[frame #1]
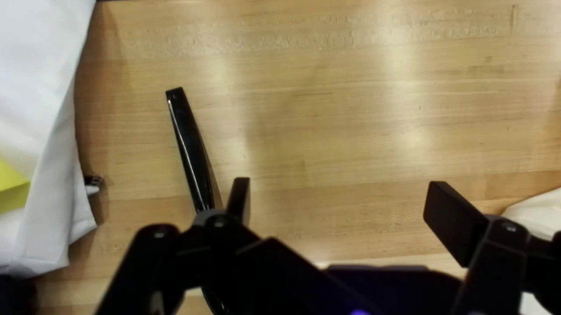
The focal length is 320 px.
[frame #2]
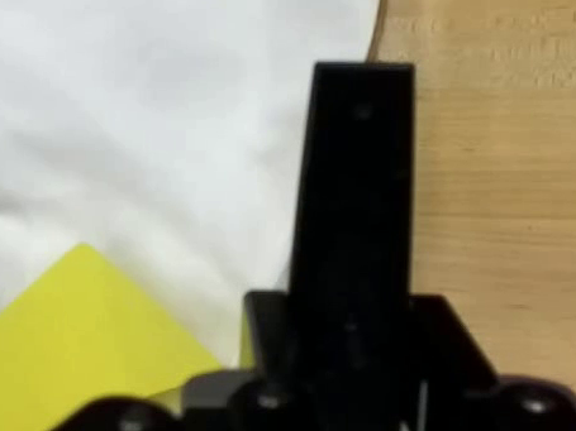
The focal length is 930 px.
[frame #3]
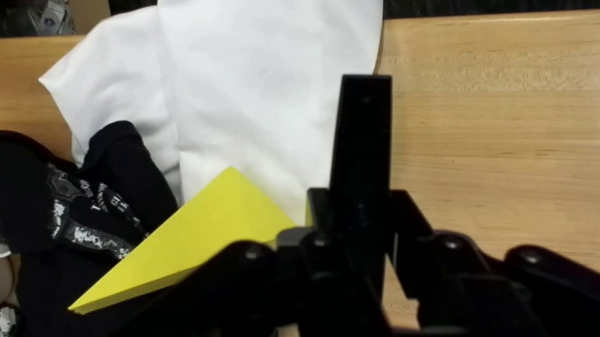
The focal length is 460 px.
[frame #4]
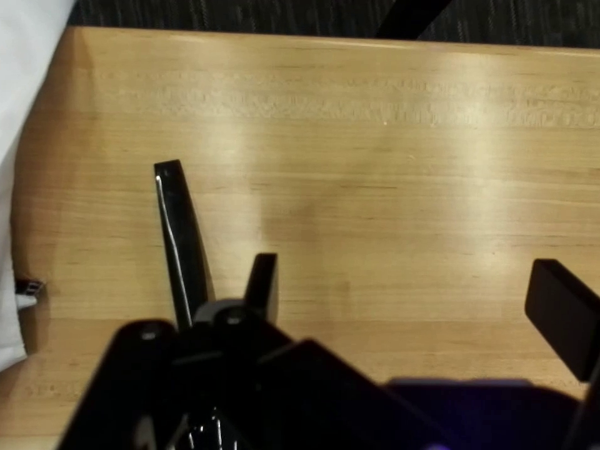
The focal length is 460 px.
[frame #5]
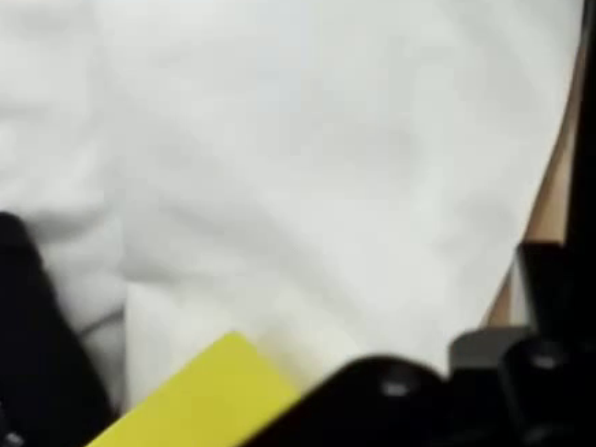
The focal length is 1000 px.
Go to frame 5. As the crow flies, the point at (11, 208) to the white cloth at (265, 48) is 12 centimetres.
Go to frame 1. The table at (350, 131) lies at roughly 31 centimetres from the camera.
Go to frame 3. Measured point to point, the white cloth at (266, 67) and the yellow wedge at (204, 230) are 14 centimetres apart.
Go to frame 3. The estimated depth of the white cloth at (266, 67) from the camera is 36 centimetres.
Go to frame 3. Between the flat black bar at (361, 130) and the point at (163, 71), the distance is 26 centimetres.
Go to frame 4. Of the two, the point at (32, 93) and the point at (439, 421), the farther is the point at (32, 93).
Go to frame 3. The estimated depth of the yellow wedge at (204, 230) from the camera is 33 centimetres.
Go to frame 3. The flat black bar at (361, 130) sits 16 centimetres from the camera.
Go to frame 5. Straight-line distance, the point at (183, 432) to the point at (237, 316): 6 centimetres.
